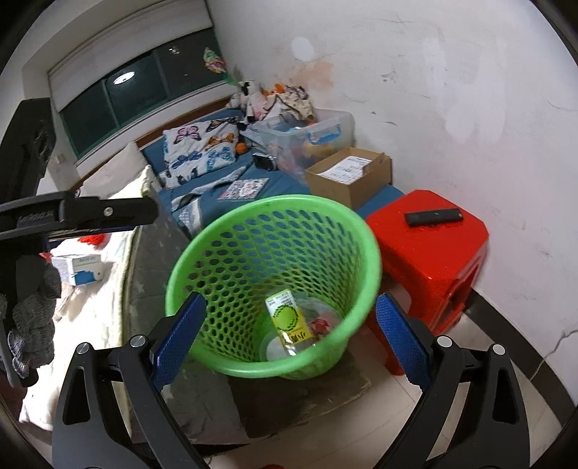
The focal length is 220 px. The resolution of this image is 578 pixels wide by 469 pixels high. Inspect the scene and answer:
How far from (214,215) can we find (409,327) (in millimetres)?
923

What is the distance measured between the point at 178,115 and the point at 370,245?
2.431 metres

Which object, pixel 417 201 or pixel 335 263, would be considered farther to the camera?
pixel 417 201

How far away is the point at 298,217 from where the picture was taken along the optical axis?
1.172 feet

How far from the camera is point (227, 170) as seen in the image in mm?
1314

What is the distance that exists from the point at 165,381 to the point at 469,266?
1.781 feet

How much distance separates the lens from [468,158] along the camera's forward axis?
44.0 cm

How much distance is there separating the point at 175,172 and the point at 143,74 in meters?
1.522

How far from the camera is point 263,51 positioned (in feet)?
3.620

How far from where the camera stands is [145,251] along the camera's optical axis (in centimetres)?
34.5

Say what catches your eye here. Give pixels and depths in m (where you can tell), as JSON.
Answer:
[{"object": "blue-white milk carton", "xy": [80, 269]}, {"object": "red stool", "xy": [434, 253], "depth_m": 0.403}, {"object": "green-yellow label", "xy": [289, 321], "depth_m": 0.354}, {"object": "cardboard box", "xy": [350, 177]}, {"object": "clear storage bin", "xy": [307, 134]}, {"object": "black remote", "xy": [434, 217], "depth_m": 0.455}]

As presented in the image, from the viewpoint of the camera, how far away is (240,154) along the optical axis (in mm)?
1500

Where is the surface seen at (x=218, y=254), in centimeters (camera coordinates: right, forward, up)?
(-11.8, 34.8, -3.5)

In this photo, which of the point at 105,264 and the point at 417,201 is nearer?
the point at 105,264

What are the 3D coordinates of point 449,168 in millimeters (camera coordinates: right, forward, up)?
(471, 518, 190)

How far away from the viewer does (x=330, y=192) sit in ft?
2.418

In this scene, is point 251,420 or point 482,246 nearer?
point 251,420

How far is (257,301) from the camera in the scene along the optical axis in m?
0.431
